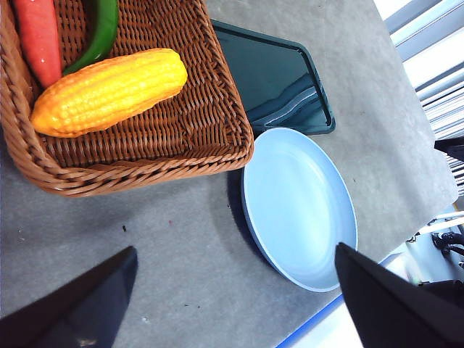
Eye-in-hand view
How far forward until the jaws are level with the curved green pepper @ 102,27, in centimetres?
21.0 centimetres from the fingertips.
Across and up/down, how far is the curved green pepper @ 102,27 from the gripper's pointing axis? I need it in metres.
It's 0.118 metres left and 0.090 metres up in the gripper's frame.
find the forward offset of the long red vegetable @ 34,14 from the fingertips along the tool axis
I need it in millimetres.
167 millimetres along the approach axis.
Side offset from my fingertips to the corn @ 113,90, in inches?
Close to 3.7 inches left.
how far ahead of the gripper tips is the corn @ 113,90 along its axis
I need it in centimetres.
Looks like 14.9 centimetres.
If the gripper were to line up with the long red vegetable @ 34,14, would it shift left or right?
left
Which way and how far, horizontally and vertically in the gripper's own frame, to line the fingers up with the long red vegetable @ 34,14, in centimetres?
To center the long red vegetable @ 34,14 on the tool axis, the gripper moves 15.3 centimetres left and 9.7 centimetres up.
